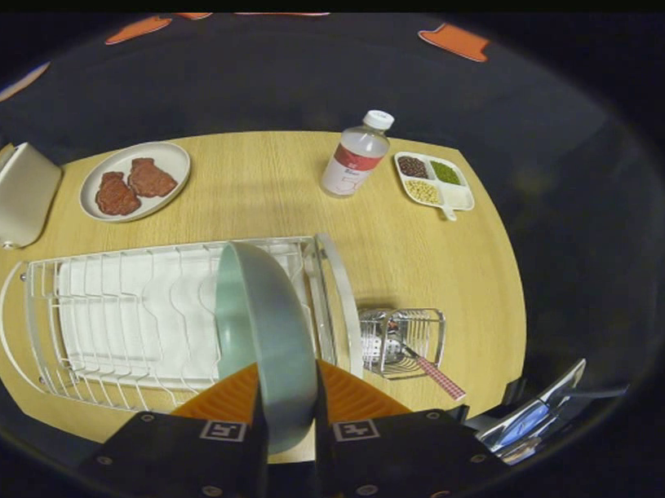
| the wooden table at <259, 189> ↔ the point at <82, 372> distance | 0.397 m. |
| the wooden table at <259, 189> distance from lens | 0.376 m. |
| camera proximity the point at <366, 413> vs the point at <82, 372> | The point at <366, 413>. |
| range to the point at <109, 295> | 0.254 m. |
